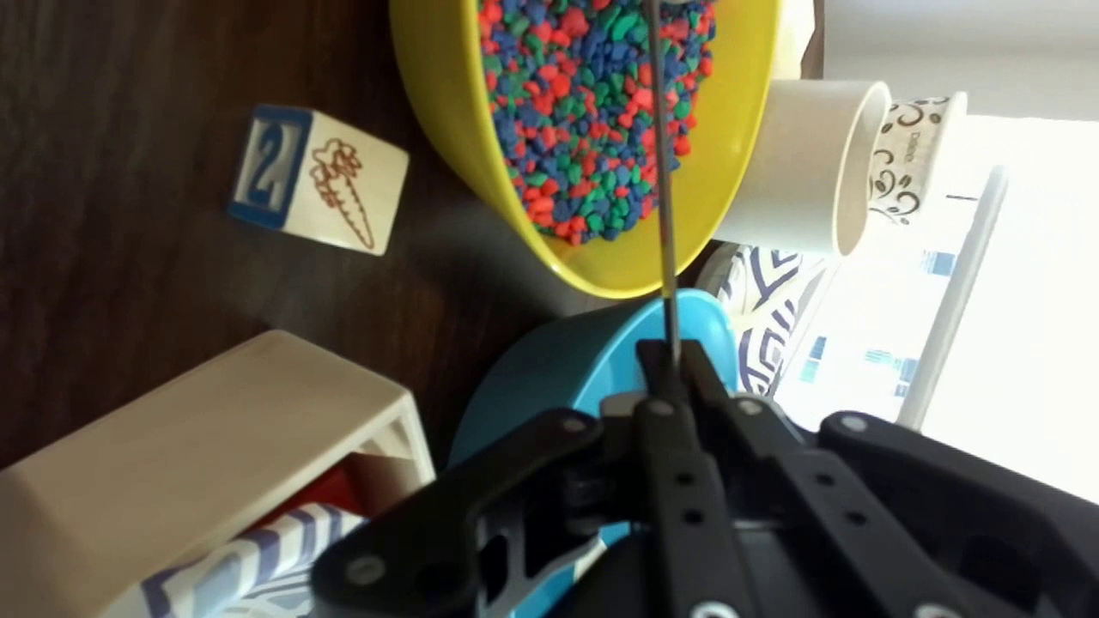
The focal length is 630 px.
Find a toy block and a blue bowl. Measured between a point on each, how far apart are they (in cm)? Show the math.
Toy block: pixel (348, 185), depth ≈ 15.9 cm
Blue bowl: pixel (527, 369), depth ≈ 23.4 cm
Difference across the image ≈ 6.8 cm
Depth difference = 23.4 - 15.9 = 7.5 cm
Distance = √(difference across the image² + depth difference²) = √(6.8² + 7.5²) = 10.1 cm
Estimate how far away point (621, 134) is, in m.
0.23
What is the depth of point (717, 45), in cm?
26.2
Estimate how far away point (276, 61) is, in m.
0.17
